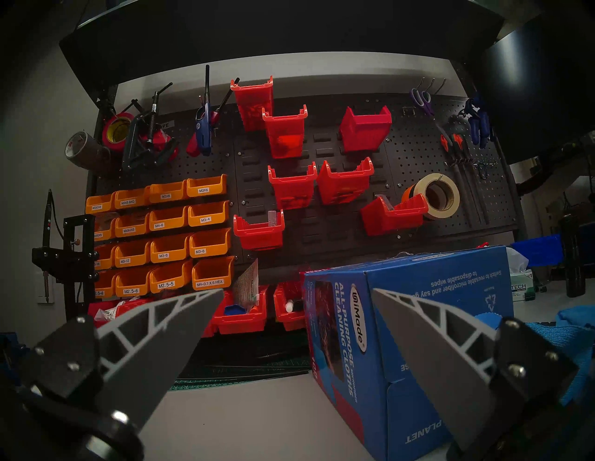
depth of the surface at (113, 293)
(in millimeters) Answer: Its depth is about 497 millimetres.
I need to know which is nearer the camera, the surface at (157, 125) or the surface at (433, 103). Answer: It's the surface at (157, 125).
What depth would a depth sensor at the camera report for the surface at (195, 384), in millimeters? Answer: 369 millimetres.
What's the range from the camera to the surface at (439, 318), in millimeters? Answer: Roughly 74 millimetres from the viewpoint.
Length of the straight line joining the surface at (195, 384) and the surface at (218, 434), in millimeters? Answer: 168 millimetres or so.
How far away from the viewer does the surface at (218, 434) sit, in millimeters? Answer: 230 millimetres.
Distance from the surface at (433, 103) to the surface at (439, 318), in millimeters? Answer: roughly 915 millimetres
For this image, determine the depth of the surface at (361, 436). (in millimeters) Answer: 190 millimetres, roughly.
